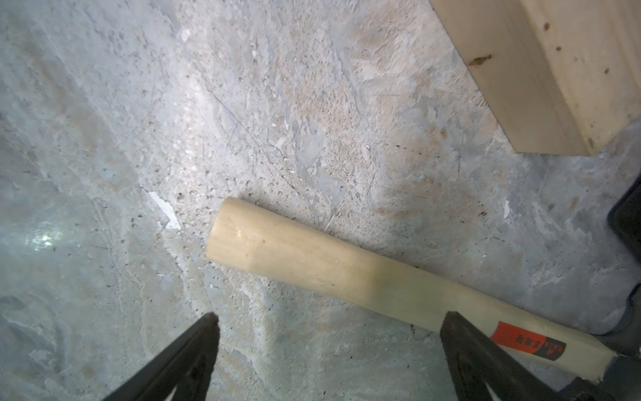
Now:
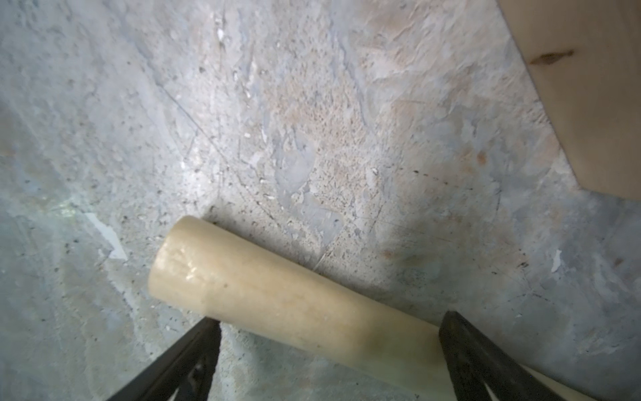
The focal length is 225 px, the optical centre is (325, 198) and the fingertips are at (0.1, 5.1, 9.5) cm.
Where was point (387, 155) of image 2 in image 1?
[376, 134]
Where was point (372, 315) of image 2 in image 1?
[372, 259]
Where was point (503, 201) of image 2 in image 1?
[462, 165]
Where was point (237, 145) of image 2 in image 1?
[266, 132]
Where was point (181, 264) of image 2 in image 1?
[231, 227]
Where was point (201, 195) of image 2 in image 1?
[239, 173]
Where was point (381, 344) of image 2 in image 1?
[381, 276]
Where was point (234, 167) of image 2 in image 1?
[264, 149]
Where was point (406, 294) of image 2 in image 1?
[397, 244]
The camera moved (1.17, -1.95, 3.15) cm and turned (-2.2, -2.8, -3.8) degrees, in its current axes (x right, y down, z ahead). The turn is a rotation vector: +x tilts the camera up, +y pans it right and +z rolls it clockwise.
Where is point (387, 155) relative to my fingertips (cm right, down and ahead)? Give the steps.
Match in image 1: (376, 134)
Lens distortion: small, but non-square pixels can throw off triangulation
Estimated depth ≈ 9.2 cm
Right of the camera = (x - centre x) × depth / focal length = (387 - 325) × 9.2 / 225 = 2.5 cm
Down from the camera = (y - centre y) × depth / focal length = (155 - 198) × 9.2 / 225 = -1.8 cm
Offset = (right, down, depth) - fingertips = (2.5, -1.8, 9.2) - (0.1, 5.1, 9.5) = (2.4, -6.9, -0.3) cm
Between the fingers? no
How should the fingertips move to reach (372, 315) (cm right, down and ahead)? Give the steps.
Match in image 1: (372, 259)
Lens distortion: small
With the camera's turn undone = (372, 259) rotated by (2.2, 2.8, 3.8) degrees = (379, 254)
Shift in y = 254 - 315 = -61 px
Pixels from centre = 254 - 198 = 56 px
Depth = (focal length × move down - pixels from centre × move ahead) / shift = (225 × (-1.95) - 56 × 3.15) / (-61) = (-438.75 - 176.4) / (-61) = -615.15 / (-61) = 10.1 cm
Right of the camera ≈ 2.1 cm
Down from the camera ≈ 4.9 cm
Offset = (right, down, depth) - fingertips = (2.1, 4.9, 10.1) - (0.1, 5.1, 9.5) = (2.0, -0.2, 0.6) cm
Between the fingers? maybe
